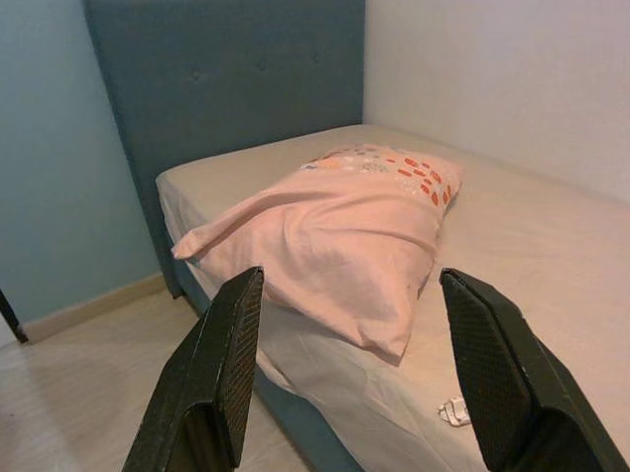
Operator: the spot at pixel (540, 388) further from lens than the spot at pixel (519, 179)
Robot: No
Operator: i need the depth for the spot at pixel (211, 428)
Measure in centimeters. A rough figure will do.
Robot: 7 cm
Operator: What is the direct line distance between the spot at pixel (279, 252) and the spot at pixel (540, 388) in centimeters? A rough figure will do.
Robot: 54 cm
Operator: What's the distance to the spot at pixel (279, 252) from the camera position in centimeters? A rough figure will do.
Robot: 60 cm
